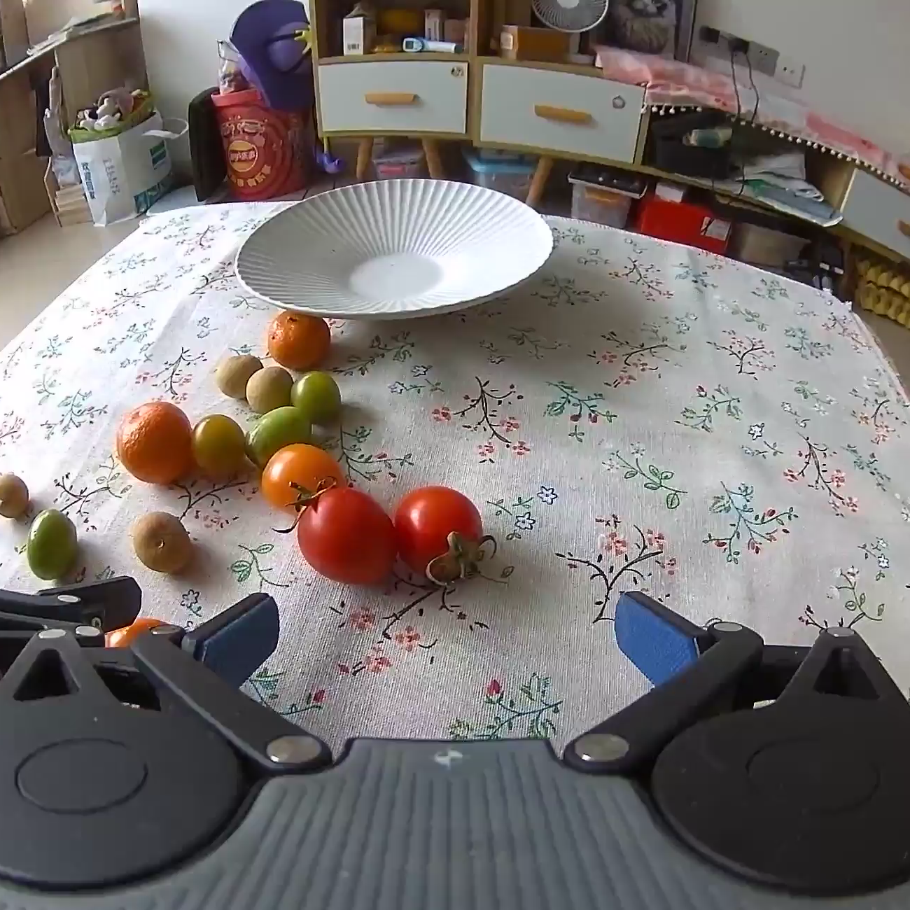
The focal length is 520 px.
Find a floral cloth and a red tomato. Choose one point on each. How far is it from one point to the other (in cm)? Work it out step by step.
Floral cloth: pixel (682, 425), depth ≈ 27.0 cm
Red tomato: pixel (347, 538), depth ≈ 18.8 cm
Difference in the image plane ≈ 17.6 cm
Depth difference = 27.0 - 18.8 = 8.2 cm
Distance = √(difference in the image plane² + depth difference²) = √(17.6² + 8.2²) = 19.4 cm
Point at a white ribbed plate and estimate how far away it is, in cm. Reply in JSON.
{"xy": [382, 248], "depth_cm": 36.7}
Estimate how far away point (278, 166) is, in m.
1.201
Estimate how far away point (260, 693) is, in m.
0.175
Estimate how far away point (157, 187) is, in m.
1.299
